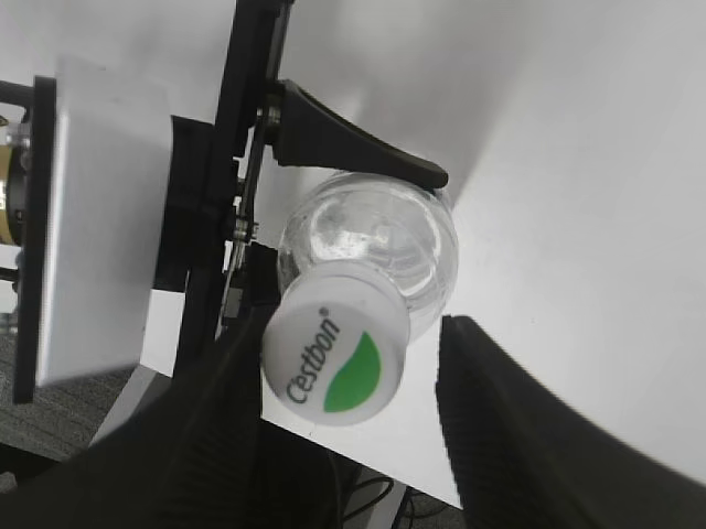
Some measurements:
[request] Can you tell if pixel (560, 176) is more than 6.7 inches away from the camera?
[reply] yes
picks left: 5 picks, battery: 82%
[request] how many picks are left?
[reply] 5 picks
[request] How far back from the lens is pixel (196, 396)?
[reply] approximately 3.4 inches
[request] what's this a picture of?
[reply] A close view of a black gripper at a clear bottle whose white cap has a green leaf and the word Cestbon on it.
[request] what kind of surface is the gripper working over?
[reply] A plain white, table-like surface.
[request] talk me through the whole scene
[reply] A clear bottle with a white Cestbon cap sits at the black gripper, with the cap facing the camera. Black gripper parts and a pale block fill the left side, and two blurry dark fingers come up from the bottom. The background is mostly bare white surface, with dark grey floor and some black cables showing lower down.
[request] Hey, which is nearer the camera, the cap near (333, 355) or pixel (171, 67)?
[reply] the cap near (333, 355)
